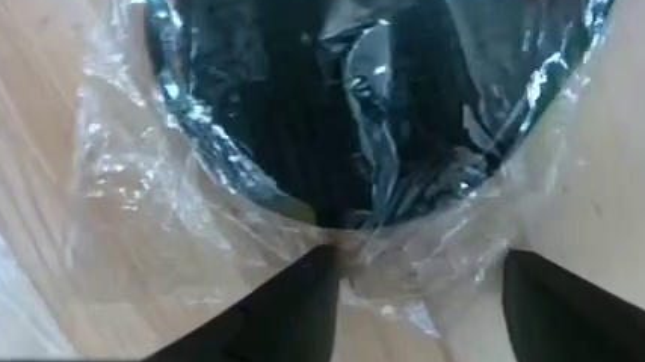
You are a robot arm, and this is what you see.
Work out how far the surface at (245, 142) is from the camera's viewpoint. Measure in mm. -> Around 99mm
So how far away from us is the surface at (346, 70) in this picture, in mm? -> Around 94mm
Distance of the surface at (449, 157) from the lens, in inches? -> Around 3.8in
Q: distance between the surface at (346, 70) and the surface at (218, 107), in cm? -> Around 2.6cm
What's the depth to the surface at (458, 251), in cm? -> Around 10.2cm
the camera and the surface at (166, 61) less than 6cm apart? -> No
